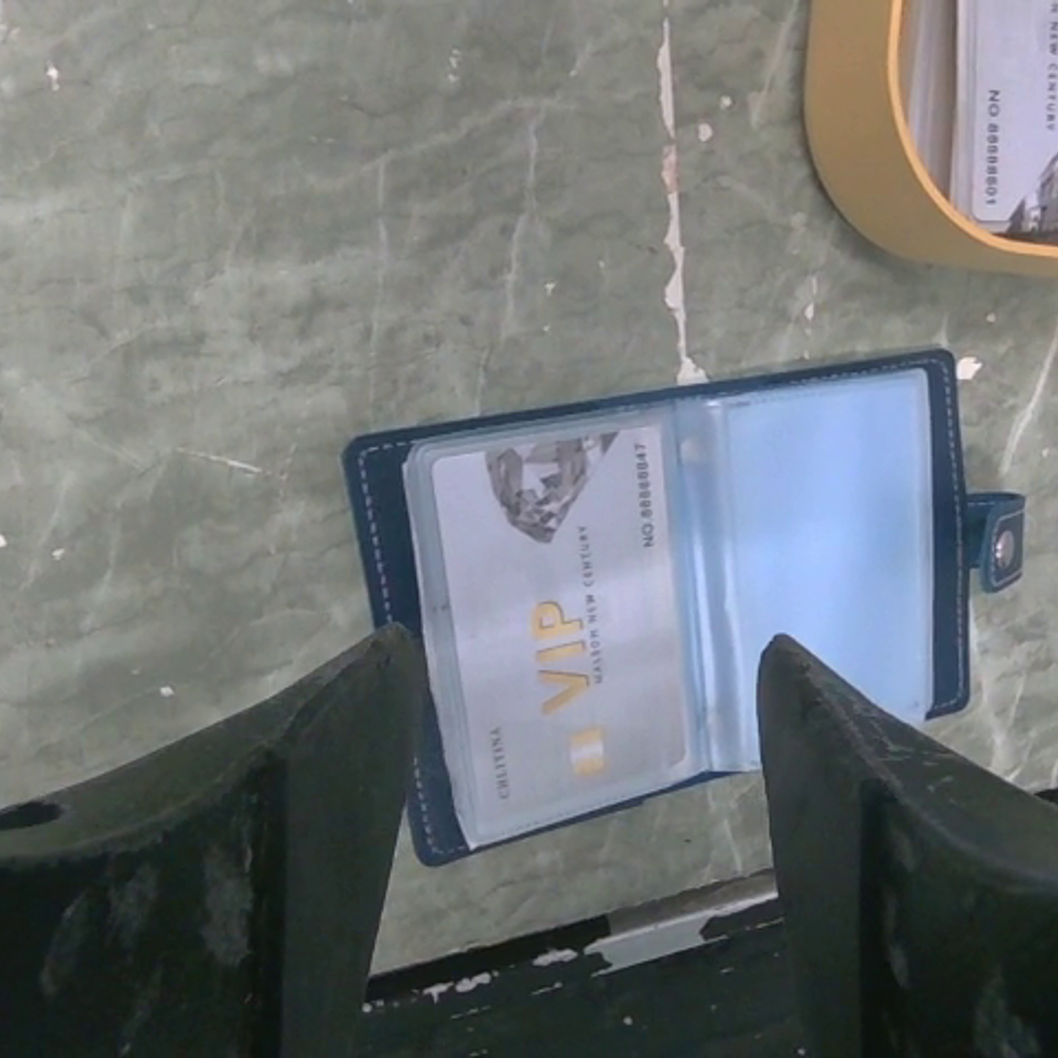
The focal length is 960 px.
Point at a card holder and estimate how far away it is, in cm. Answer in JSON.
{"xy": [605, 538], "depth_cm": 22.0}
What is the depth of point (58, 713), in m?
0.197
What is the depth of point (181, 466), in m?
0.196
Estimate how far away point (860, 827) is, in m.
0.085
